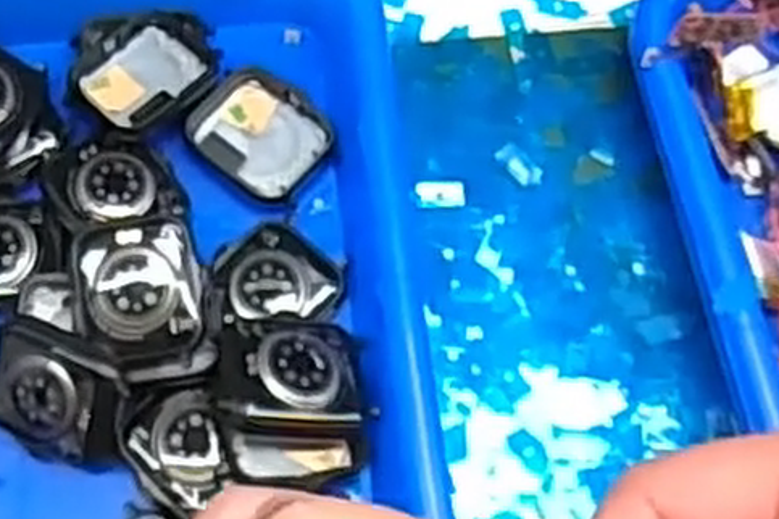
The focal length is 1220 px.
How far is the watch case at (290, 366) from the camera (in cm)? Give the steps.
Edge pixels: (215, 380), (362, 381)
Actual size ≈ 4.2 cm
Size in the image = √((362 - 215)² + (381 - 380)²) = 147 px
Distance = focal length · actual size / size in the image = 1220 · 4.2 / 147 = 34.9 cm
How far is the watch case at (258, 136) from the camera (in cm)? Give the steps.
Edge pixels: (209, 90), (308, 177)
Actual size ≈ 4.4 cm
Size in the image = √((308 - 209)² + (177 - 90)²) = 132 px
Distance = focal length · actual size / size in the image = 1220 · 4.4 / 132 = 40.7 cm
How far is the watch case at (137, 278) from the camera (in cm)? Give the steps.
Edge pixels: (138, 223), (138, 353)
Actual size ≈ 3.9 cm
Size in the image = 353 - 223 = 130 px
Distance = focal length · actual size / size in the image = 1220 · 3.9 / 130 = 36.6 cm
